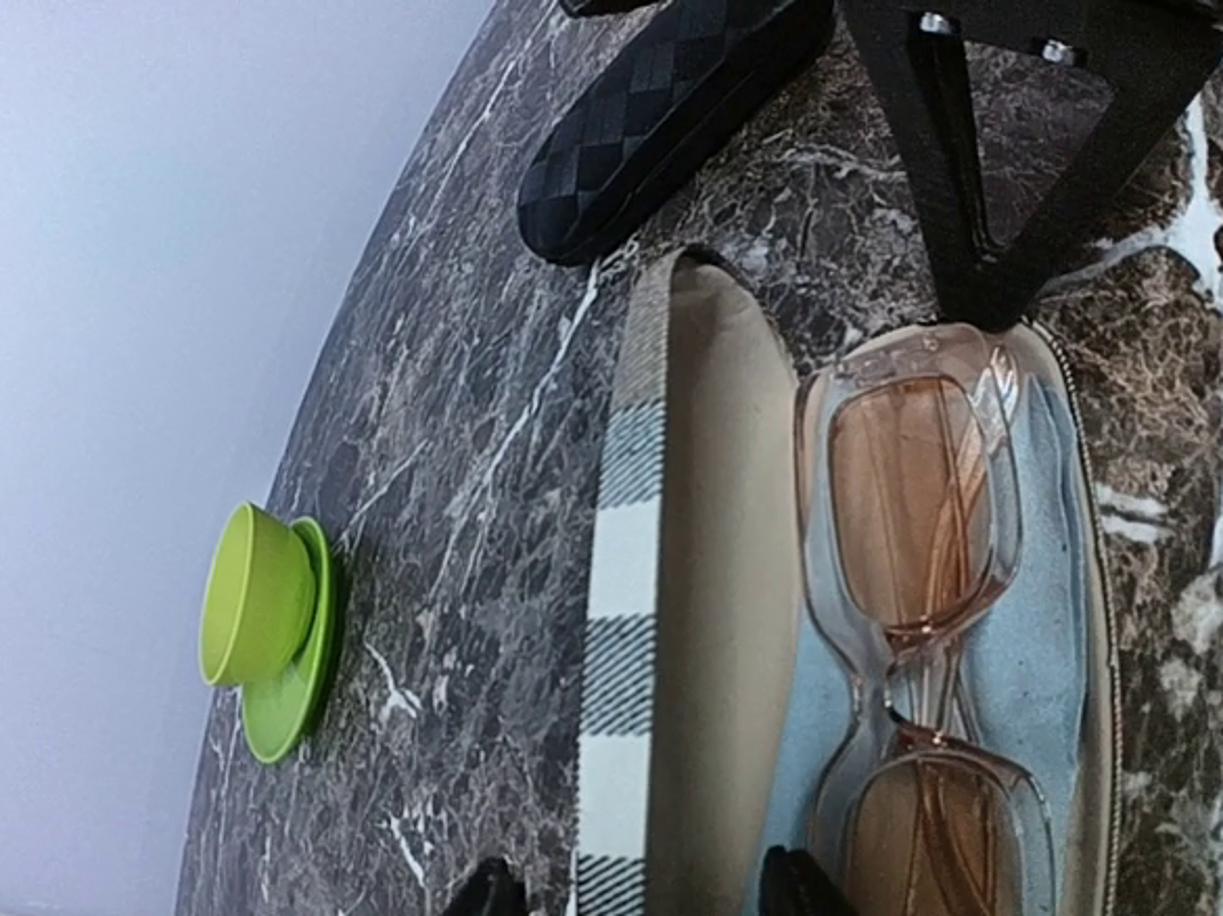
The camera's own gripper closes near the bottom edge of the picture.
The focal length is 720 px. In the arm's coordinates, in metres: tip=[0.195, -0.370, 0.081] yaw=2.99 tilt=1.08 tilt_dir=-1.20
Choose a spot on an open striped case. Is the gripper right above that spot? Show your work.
Open striped case: at (621, 628)
Where the gripper would land: (645, 885)
Offset right in the picture ≈ 0.012 m (measured in the arm's xy plane; from this camera angle, the point appears left of the landing spot)
Offset up in the picture ≈ 0.034 m
Picture right, in the arm's axes = (cos(yaw), sin(yaw)) = (cos(2.99), sin(2.99)) = (-0.989, 0.151)
Picture up, in the arm's axes = (-sin(yaw), cos(yaw)) = (-0.151, -0.989)
Move = offset right × picture right + offset up × picture up = 0.012 × (-0.989, 0.151) + 0.034 × (-0.151, -0.989) = (-0.017, -0.032) m
Goal = tip + move = (0.195, -0.370) + (-0.017, -0.032) = (0.178, -0.402) m
Length of the move = √((-0.017)² + (-0.032)²) = 0.036 m
Lined up (within 0.02 m)? 0.036 ≥ 0.02, so no
